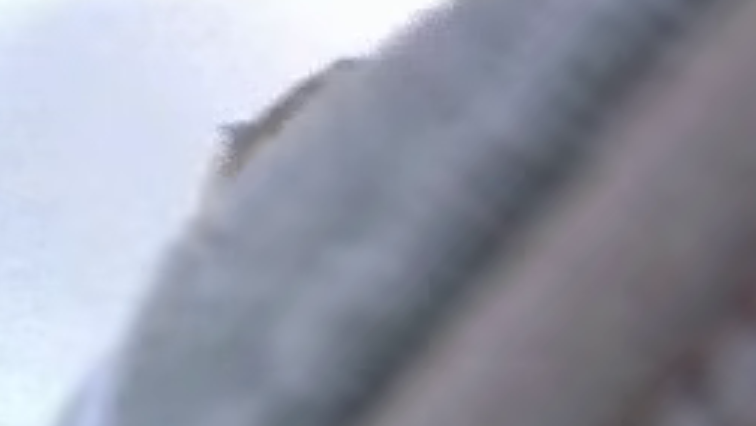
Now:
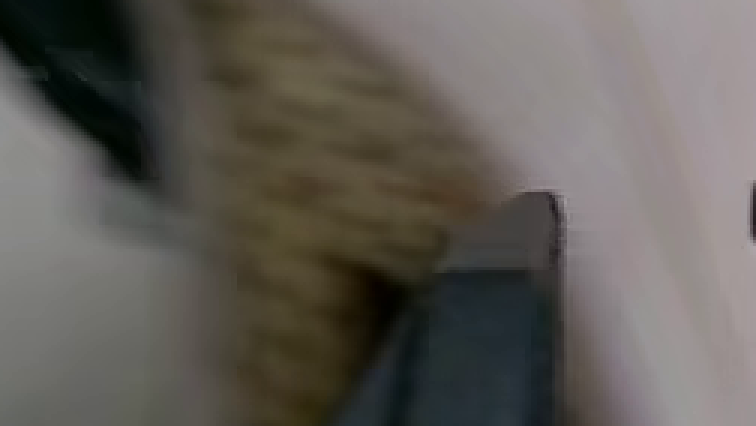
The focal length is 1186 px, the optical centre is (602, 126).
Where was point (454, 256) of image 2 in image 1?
on the gripper
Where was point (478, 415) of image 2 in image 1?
on the gripper
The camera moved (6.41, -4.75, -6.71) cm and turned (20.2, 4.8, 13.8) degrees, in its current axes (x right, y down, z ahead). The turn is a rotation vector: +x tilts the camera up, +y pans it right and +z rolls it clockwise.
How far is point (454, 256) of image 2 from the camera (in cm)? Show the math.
Same point in image 1: it moves with the camera, so can't triangulate
Depth by eye ≈ 8.0 cm
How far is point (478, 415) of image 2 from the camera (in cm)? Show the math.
Same point in image 1: it moves with the camera, so can't triangulate
Depth by eye ≈ 6.4 cm
